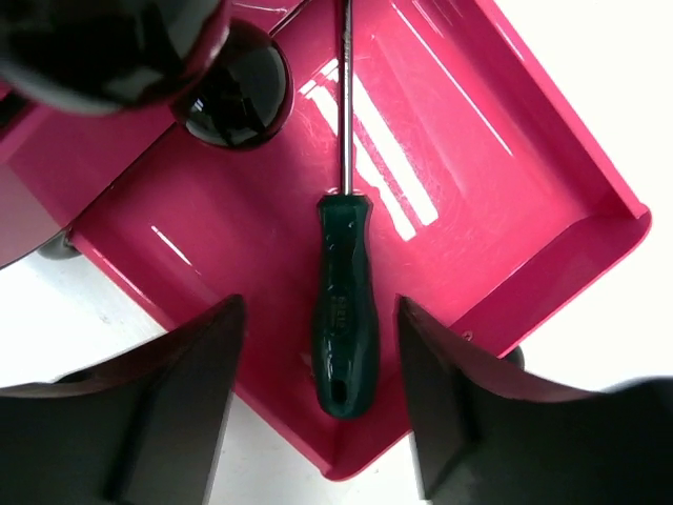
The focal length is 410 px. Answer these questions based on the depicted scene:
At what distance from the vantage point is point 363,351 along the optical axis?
0.176 metres

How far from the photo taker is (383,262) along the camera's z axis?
0.196 metres

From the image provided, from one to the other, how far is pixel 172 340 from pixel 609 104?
0.684 feet

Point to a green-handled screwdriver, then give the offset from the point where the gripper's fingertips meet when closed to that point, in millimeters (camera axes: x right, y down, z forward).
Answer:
(345, 305), offset (10, 3, 24)

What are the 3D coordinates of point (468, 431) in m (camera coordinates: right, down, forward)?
(0.021, 0.028, 0.067)

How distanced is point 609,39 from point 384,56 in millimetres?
102

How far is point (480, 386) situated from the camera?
0.226 ft

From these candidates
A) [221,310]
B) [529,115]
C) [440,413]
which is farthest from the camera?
[529,115]

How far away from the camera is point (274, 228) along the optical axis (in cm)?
19.1

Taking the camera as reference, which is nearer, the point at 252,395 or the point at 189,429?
the point at 189,429

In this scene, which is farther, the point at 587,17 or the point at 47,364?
the point at 47,364

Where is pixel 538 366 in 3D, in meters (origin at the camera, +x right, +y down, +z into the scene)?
(0.104, 0.056, 0.211)

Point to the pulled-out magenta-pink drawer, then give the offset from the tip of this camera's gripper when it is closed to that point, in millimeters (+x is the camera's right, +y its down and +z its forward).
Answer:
(505,179), offset (84, -53, 40)

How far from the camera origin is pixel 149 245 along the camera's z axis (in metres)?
0.184

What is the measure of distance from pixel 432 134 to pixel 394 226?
0.149 feet

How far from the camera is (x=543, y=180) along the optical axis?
0.617 feet

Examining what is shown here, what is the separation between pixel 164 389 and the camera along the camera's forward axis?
7.8 cm

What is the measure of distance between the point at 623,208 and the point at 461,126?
0.242ft

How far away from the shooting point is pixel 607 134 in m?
0.190
